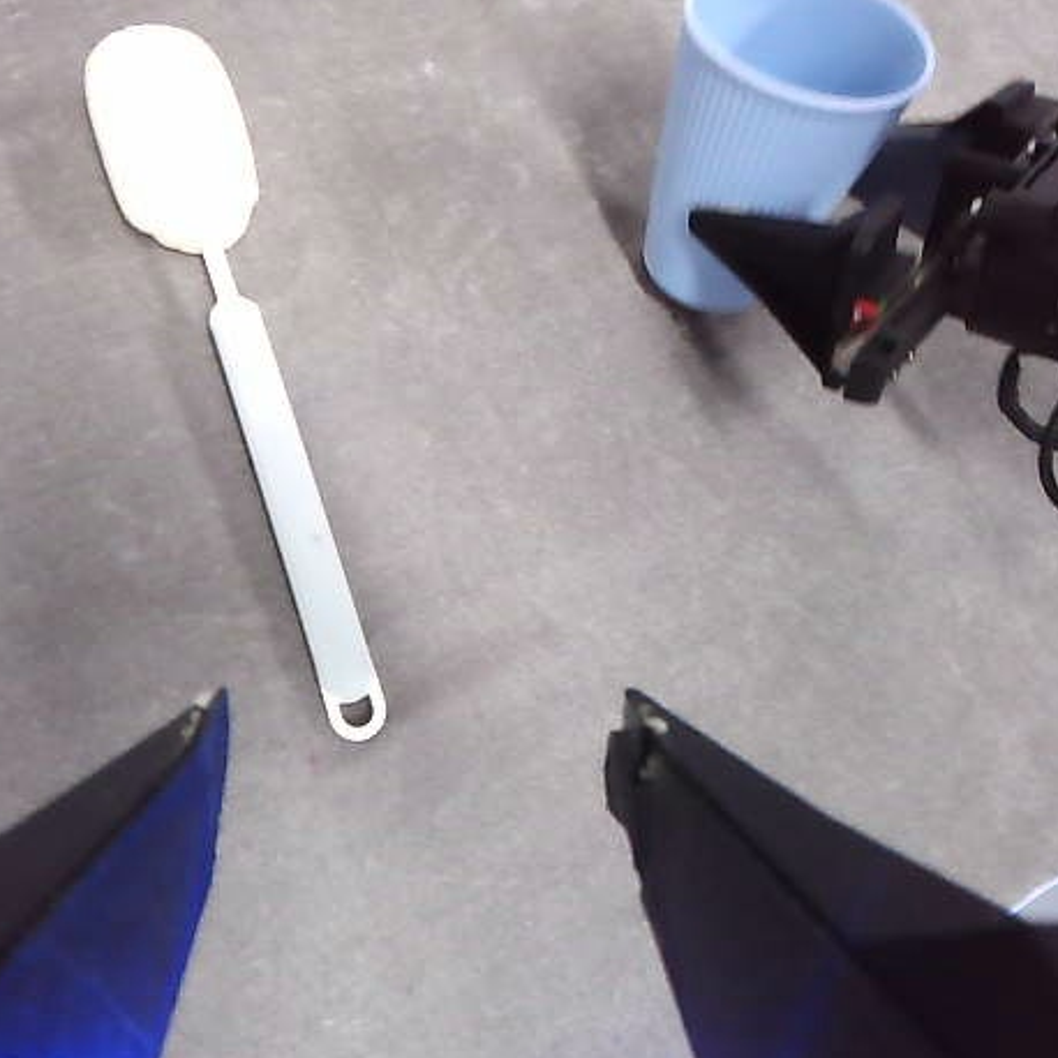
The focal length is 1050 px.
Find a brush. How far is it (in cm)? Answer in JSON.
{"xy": [282, 458], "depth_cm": 36.8}
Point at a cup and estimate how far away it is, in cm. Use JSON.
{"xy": [777, 121], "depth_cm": 34.5}
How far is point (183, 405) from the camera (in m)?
0.392
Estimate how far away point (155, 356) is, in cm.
39.9
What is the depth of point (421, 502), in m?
0.392
